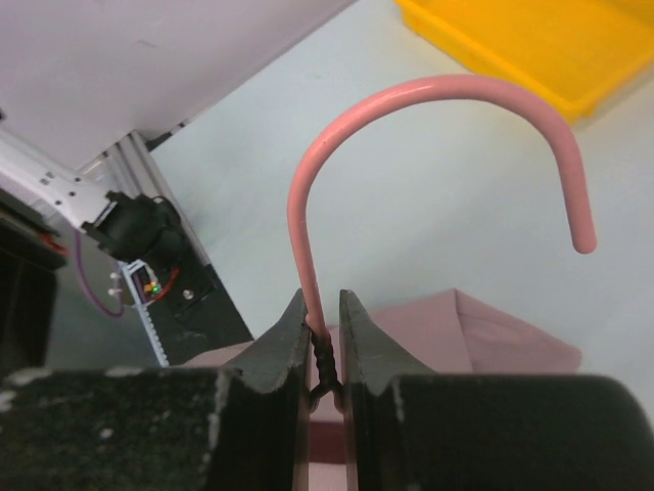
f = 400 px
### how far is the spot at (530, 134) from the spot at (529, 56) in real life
approximately 14.2 centimetres

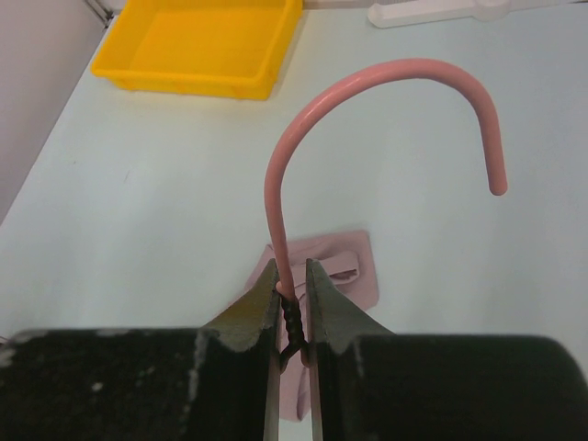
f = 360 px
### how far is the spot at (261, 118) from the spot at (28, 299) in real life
approximately 49.7 centimetres

